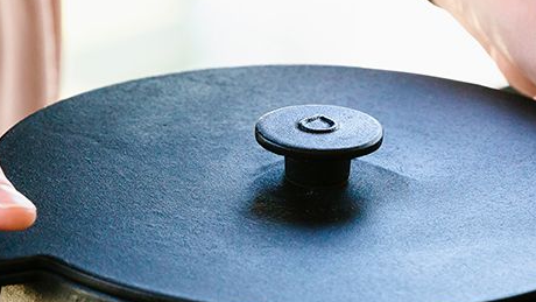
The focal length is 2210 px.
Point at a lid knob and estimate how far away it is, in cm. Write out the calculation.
Pixel: (318, 141)
Endpoints: (255, 138), (380, 142)
Apparent span = sqrt((380 - 255)**2 + (142 - 138)**2) = 125 px
Real span ~ 4.8 cm
Depth = focal length * real span / apparent span = 2210 * 4.8 / 125 = 84.9 cm
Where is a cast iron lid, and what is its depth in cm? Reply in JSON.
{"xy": [311, 205], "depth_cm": 85.1}
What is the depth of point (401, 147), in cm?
91.0
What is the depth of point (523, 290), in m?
0.779
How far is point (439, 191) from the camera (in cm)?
86.8
